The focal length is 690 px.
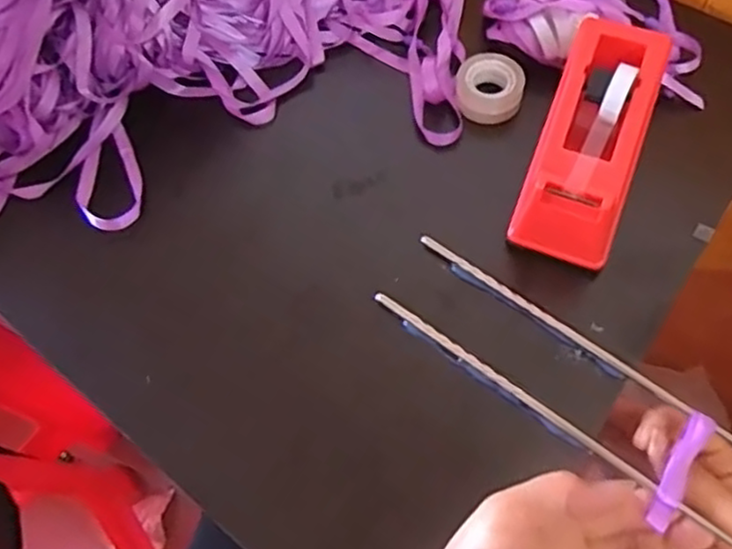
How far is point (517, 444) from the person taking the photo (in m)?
0.397

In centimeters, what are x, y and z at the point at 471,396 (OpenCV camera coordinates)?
(6.1, 6.7, 40.9)

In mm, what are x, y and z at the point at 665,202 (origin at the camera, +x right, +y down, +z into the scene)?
(201, -51, 458)

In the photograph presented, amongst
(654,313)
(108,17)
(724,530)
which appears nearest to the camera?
(724,530)

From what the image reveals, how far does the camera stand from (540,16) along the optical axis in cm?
48.2

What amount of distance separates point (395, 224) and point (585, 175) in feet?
0.420

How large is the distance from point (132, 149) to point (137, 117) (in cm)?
2.7

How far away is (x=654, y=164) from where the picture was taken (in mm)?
473

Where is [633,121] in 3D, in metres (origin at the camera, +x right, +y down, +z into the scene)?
(0.164, -0.095, 0.411)

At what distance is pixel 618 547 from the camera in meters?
0.375

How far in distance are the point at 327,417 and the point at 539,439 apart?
0.120 meters

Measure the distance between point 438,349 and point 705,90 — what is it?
0.283 meters

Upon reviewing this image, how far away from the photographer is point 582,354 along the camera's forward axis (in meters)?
0.414

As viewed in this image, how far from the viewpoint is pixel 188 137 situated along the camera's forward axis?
50.3 cm

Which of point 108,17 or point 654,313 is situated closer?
point 654,313

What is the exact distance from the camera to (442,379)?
413 mm

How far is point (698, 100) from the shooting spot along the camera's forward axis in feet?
1.588

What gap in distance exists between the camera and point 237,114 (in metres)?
0.512

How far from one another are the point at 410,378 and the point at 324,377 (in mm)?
51

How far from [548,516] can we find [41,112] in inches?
15.59

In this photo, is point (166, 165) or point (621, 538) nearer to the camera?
point (621, 538)

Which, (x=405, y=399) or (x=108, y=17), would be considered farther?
(x=108, y=17)

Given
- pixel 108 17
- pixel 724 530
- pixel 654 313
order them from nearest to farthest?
pixel 724 530
pixel 654 313
pixel 108 17
